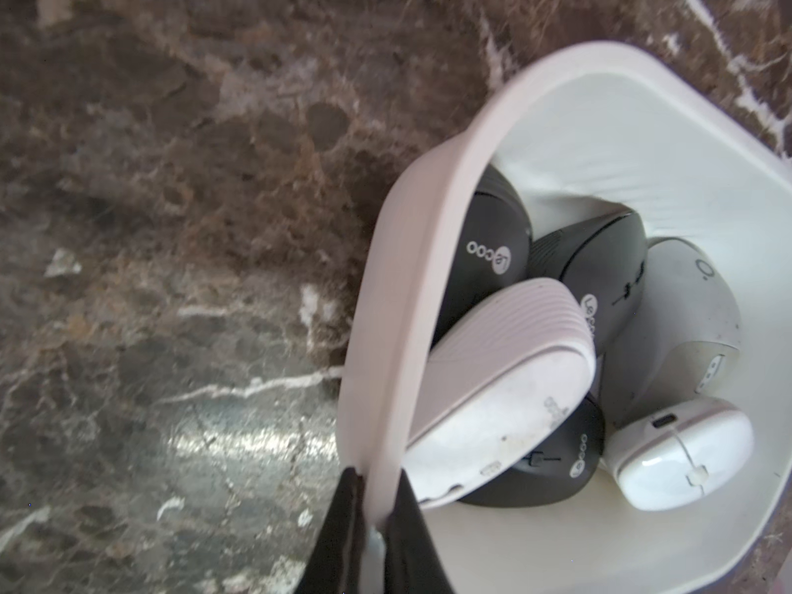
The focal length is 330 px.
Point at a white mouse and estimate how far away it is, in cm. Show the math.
Position in the image: (677, 454)
Edge pixels: (662, 410), (701, 496)
Size in pixels = sqrt((701 - 662)^2 + (496 - 410)^2) = 94 px
Actual size: about 4.4 cm
Depth = focal length * actual size / size in pixels = 330 * 4.4 / 94 = 15.4 cm
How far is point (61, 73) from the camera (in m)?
0.100
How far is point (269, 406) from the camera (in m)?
0.146
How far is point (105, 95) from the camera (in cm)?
10.4
